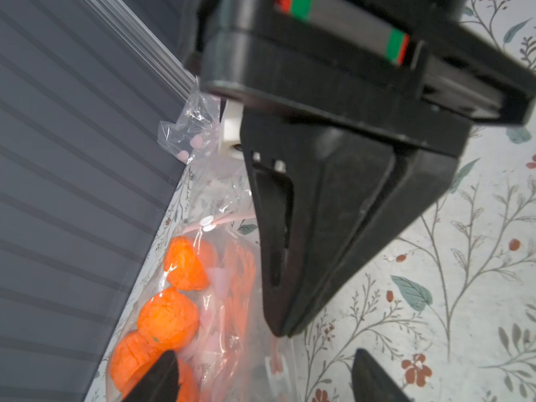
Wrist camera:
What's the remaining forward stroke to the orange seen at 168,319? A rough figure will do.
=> 151 millimetres
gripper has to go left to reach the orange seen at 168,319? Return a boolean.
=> true
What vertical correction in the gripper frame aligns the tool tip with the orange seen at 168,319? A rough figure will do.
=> down 146 millimetres
